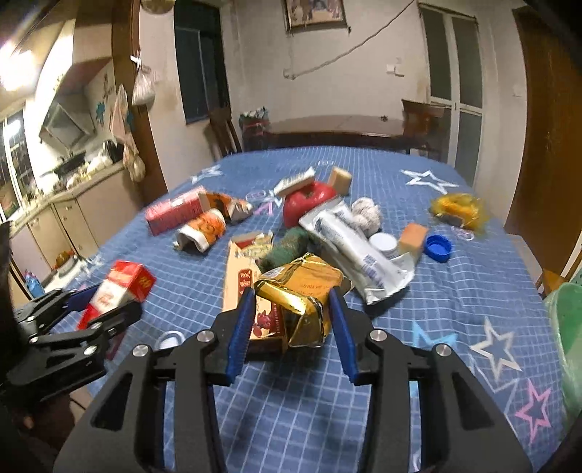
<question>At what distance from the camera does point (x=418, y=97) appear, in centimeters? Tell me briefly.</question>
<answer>147.7 centimetres.</answer>
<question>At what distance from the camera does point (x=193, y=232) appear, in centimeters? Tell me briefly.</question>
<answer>30.0 centimetres.</answer>
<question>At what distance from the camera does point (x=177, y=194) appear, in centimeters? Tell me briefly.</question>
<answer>52.2 centimetres.</answer>
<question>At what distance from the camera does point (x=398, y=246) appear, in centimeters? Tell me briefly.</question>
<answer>23.7 centimetres.</answer>
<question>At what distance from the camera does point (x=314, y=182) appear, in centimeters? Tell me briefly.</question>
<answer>29.4 centimetres.</answer>
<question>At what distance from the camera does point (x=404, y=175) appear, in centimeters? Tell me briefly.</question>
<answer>47.7 centimetres.</answer>
